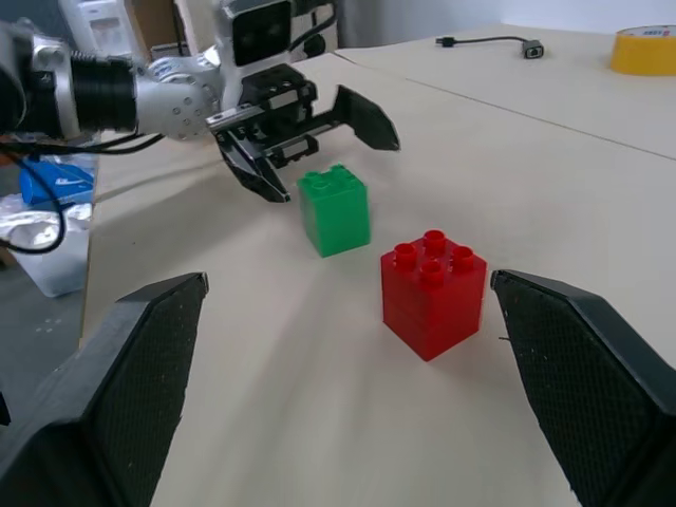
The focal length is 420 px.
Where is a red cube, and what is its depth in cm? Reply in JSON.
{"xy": [433, 275], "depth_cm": 15.4}
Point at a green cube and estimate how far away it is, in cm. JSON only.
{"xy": [334, 203], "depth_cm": 22.9}
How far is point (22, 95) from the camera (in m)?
0.263
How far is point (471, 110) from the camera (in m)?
0.436
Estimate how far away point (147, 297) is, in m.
0.079
